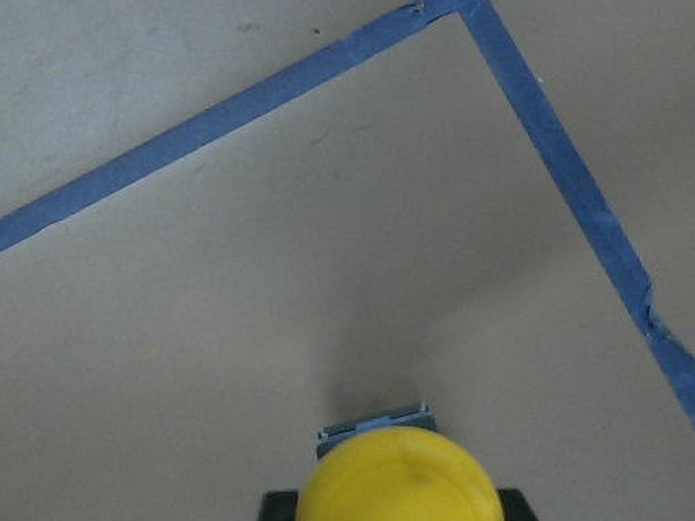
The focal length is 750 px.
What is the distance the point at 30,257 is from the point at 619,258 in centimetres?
18.3

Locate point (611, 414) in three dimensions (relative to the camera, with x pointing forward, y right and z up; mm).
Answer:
(217, 76, -44)

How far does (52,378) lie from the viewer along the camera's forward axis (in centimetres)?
23.8

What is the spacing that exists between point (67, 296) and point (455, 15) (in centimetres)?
15.1

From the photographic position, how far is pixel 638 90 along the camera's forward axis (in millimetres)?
225

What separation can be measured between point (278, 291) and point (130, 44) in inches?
3.74

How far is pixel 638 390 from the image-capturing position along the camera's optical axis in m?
0.217

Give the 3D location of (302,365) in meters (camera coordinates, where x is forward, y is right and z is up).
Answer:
(0.229, -0.014, -0.032)

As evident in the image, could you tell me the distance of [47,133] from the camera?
9.67 inches

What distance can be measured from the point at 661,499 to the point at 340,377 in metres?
0.097

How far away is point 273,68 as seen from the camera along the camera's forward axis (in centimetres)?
23.9

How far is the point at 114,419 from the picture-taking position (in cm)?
23.4

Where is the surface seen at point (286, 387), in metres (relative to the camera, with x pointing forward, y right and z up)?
(0.229, -0.019, -0.039)

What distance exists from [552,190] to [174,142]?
0.388ft

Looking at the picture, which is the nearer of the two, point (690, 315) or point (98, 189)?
point (690, 315)

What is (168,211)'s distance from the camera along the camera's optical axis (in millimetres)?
239

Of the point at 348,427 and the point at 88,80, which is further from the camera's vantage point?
the point at 88,80

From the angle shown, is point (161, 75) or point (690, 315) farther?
point (161, 75)

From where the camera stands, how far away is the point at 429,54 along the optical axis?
0.234m

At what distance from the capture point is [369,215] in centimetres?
23.1
